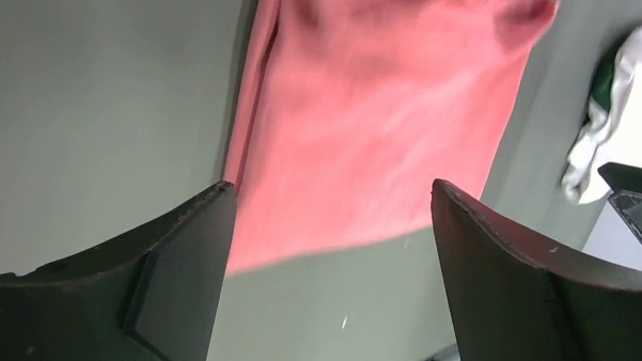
Side of the pink cloth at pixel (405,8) with respect to the end effector: left or right?
[1] left [2] right
2
Along the approach direction, how far is the pink cloth past the fingertips?
[1] 12.1 centimetres [2] 8.5 centimetres
1
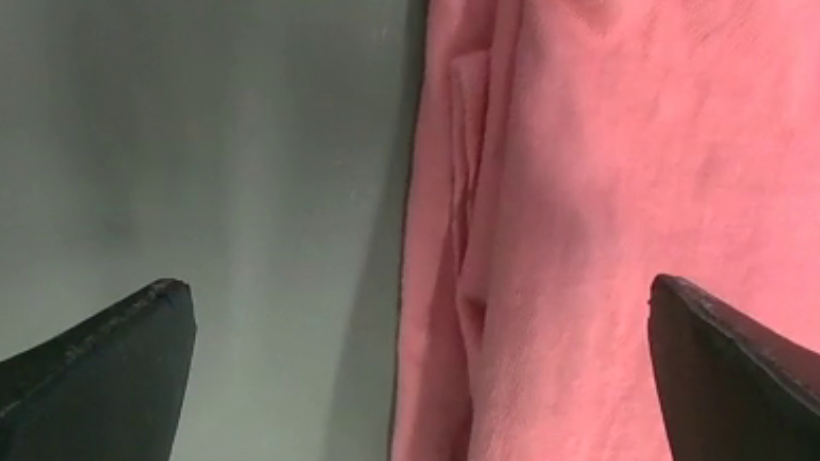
Side of the pink cloth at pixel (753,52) with respect to the end effector: left or right?
[1] right [2] left
1
Along the approach direction, how far is the pink cloth past the fingertips?
[1] 2.6 centimetres [2] 5.0 centimetres
2
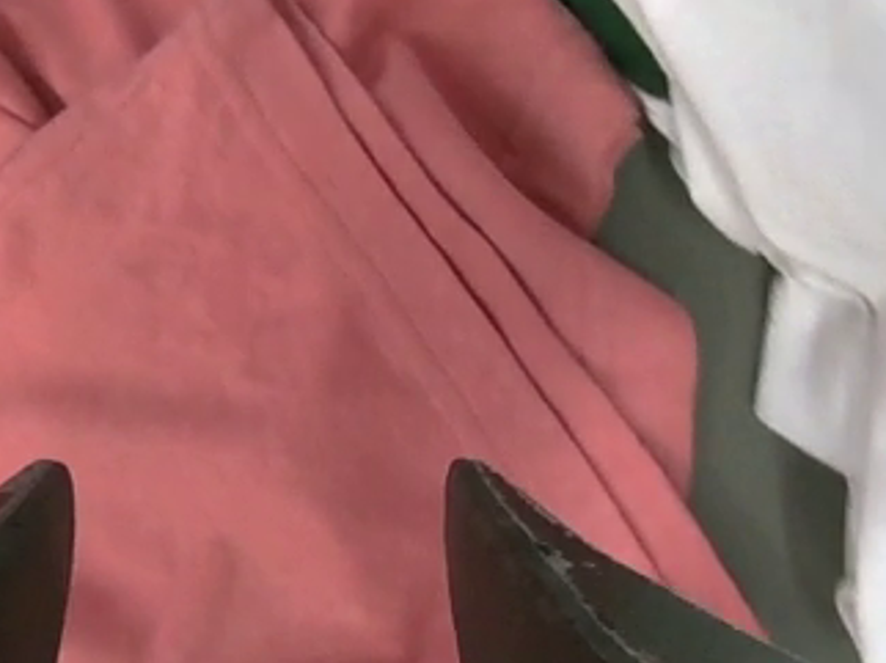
Side of the pink cloth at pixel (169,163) with respect to the end effector: left or right?
[1] right [2] left
2
Along the approach direction, how far is the pink cloth past the fingertips?
[1] 7.6 centimetres [2] 5.2 centimetres [3] 16.5 centimetres [4] 11.2 centimetres
4
